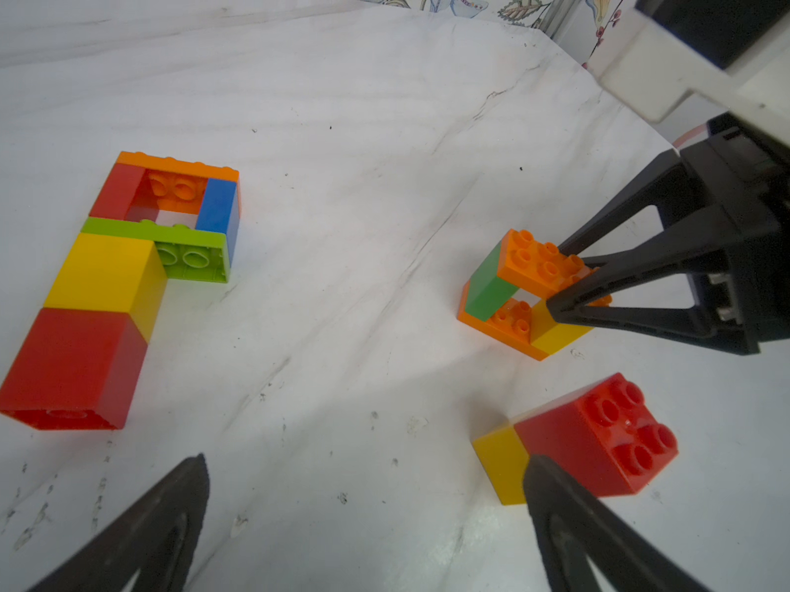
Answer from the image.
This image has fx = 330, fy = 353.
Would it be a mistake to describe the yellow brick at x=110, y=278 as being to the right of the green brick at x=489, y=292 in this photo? yes
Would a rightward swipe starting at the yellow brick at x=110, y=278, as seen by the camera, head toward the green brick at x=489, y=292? yes
